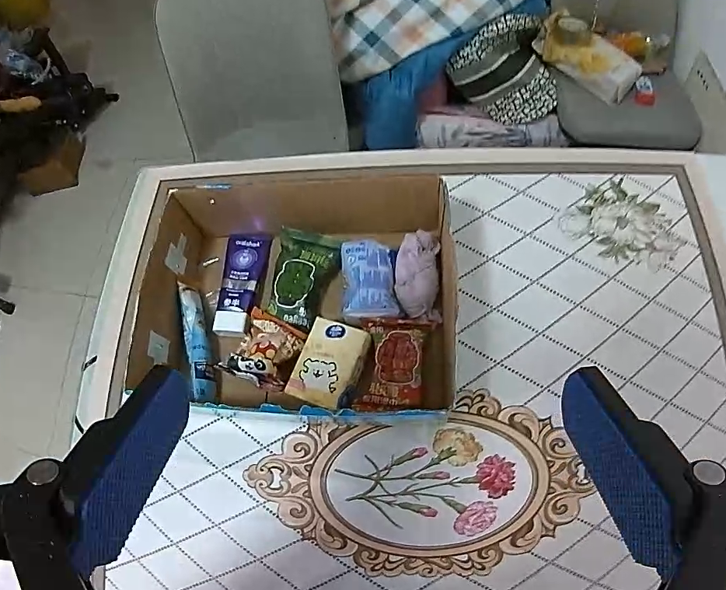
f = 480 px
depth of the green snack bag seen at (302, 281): 55.3 cm.
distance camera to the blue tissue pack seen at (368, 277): 53.2 cm.
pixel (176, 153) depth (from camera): 168.5 cm.
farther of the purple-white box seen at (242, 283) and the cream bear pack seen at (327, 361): The purple-white box.
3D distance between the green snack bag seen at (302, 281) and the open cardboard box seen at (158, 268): 17.2 cm.
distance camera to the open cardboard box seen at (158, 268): 52.7 cm.
